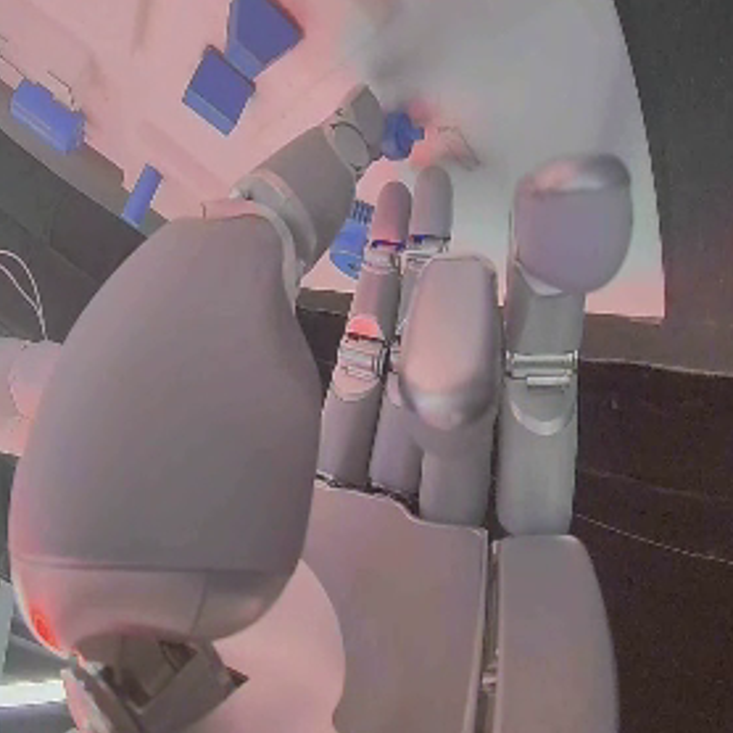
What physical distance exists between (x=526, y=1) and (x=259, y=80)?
9.4 centimetres

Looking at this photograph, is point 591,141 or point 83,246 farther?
point 83,246

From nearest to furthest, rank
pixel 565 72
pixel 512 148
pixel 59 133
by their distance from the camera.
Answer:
pixel 565 72, pixel 512 148, pixel 59 133

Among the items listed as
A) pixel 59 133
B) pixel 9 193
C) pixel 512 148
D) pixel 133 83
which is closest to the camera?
pixel 512 148

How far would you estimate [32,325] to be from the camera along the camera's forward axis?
0.971 meters

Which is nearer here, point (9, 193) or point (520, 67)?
point (520, 67)

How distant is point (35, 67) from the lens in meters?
0.119

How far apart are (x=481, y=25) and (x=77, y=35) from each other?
0.206 metres

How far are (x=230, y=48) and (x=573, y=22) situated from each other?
0.092m

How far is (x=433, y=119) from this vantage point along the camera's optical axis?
11.0 centimetres

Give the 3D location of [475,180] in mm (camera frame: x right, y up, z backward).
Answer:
(44, 55, -128)

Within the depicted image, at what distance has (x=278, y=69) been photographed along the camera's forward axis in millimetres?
101

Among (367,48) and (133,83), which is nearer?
(367,48)

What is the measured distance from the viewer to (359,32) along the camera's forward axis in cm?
7.9

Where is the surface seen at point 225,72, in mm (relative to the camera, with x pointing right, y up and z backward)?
(-49, 84, -103)

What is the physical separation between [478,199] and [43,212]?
172.8cm

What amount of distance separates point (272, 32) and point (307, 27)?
0.011 meters

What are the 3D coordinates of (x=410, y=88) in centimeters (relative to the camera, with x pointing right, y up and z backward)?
(1.7, 7.1, -10.2)

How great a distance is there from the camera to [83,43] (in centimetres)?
12.0

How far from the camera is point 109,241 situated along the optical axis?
127.5 centimetres

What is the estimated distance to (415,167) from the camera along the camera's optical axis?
13.5cm

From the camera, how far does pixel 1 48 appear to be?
0.339 feet
